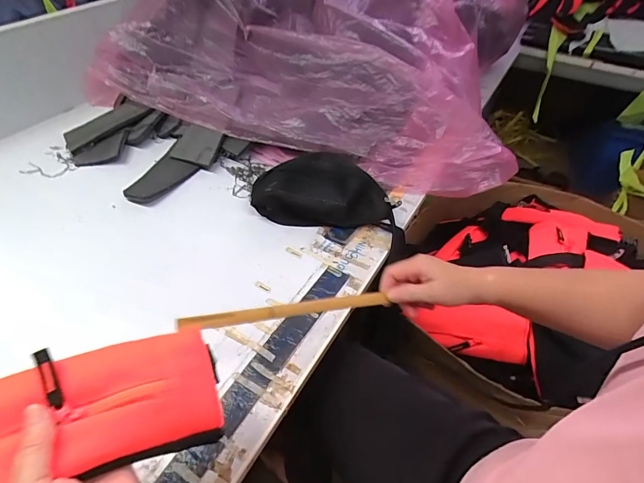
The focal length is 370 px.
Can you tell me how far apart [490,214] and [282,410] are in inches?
28.99

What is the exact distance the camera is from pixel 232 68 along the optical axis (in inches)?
34.49

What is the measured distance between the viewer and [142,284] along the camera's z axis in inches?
23.37

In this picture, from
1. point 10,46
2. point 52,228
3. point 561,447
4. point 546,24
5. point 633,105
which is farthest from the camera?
point 546,24

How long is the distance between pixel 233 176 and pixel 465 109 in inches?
18.91

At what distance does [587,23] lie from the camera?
1.333 meters

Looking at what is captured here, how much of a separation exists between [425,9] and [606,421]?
1.168 meters

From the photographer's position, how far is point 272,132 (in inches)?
30.09

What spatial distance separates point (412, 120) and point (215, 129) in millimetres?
408

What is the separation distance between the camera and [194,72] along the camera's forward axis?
85.8 cm

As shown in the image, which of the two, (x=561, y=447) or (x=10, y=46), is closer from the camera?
(x=561, y=447)

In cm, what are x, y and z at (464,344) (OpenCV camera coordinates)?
(26.9, 19.5, 70.1)

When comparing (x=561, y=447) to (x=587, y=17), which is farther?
(x=587, y=17)

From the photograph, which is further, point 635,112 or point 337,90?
point 635,112

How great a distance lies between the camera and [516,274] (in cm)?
44.1

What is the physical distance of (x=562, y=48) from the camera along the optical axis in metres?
1.308

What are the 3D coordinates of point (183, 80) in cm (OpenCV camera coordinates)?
(-31.0, -36.1, 83.1)

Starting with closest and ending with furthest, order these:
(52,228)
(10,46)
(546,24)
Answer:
(52,228), (10,46), (546,24)

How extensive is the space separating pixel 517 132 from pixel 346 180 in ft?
6.002

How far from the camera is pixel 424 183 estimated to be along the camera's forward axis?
2.388 feet

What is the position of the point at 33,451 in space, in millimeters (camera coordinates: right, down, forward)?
(-185, 135, 238)

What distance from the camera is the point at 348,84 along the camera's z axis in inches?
31.46

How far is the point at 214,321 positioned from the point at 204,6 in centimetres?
89.3
